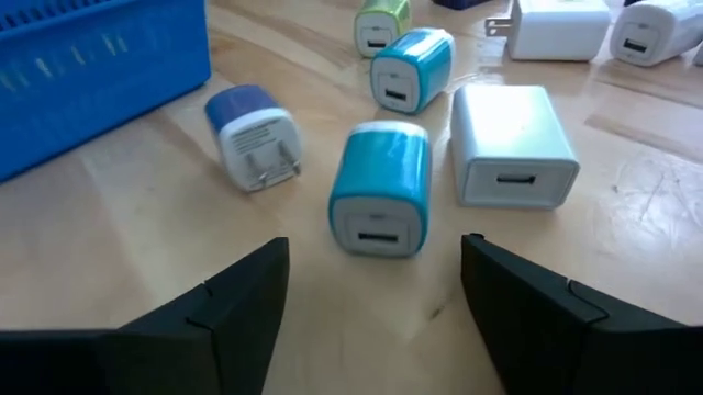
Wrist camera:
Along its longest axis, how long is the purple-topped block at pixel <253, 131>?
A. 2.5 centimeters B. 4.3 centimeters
B

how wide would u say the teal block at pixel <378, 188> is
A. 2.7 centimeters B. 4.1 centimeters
A

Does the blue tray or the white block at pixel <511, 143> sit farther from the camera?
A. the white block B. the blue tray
B

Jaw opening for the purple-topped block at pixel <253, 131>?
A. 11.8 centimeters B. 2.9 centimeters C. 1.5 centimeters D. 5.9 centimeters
B

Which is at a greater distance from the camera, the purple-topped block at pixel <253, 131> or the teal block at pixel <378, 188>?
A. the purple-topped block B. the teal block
A

